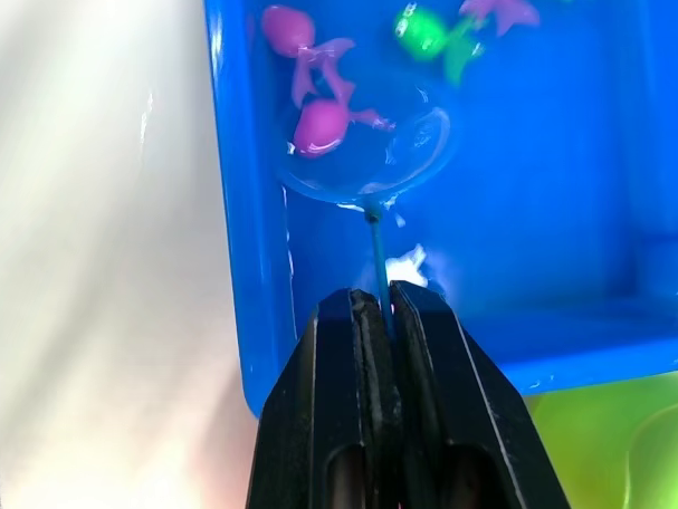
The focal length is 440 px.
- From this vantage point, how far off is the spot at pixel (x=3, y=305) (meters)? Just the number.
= 0.190
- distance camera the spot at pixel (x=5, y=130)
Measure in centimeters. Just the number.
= 19.4
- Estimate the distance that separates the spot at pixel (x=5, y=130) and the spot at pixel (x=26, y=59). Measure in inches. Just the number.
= 1.3
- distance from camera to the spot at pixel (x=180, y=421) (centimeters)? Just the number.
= 19.1
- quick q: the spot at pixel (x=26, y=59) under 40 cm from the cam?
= yep
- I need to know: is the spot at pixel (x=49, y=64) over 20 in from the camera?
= nope
